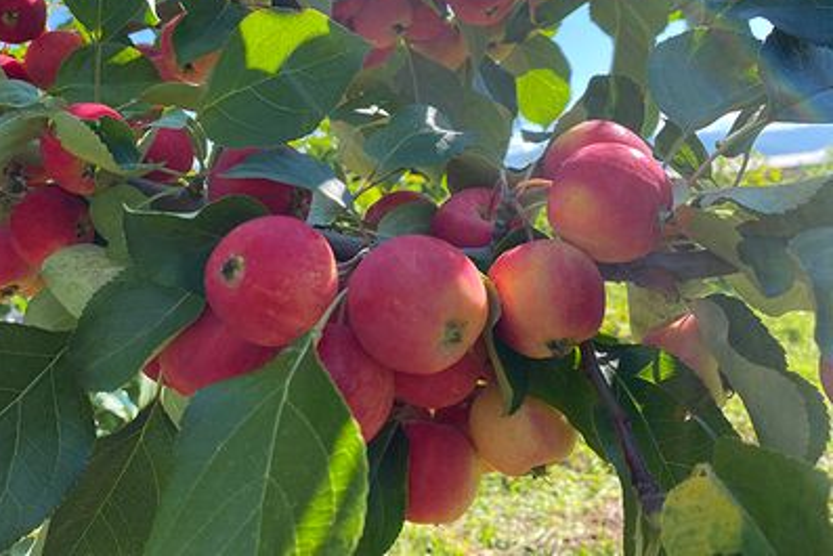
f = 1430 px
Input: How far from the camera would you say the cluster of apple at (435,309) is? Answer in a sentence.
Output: Seen from the camera, the cluster of apple at (435,309) lies at a depth of 0.427 m.
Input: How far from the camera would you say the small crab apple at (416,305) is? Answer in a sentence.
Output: Seen from the camera, the small crab apple at (416,305) lies at a depth of 0.426 m.
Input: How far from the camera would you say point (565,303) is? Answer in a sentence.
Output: Seen from the camera, point (565,303) lies at a depth of 0.443 m.
